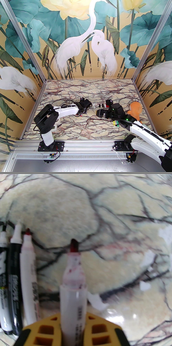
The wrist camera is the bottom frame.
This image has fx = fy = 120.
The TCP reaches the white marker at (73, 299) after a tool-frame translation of 0.005 m right, 0.040 m up and 0.021 m back.
